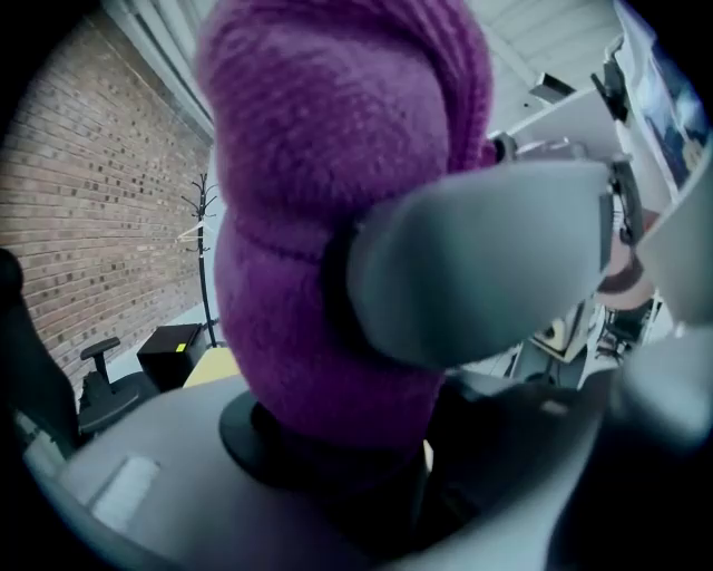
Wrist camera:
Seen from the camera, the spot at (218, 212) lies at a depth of 171.7 centimetres.
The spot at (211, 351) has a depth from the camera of 45.4 centimetres.
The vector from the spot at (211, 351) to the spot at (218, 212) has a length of 211.3 centimetres.
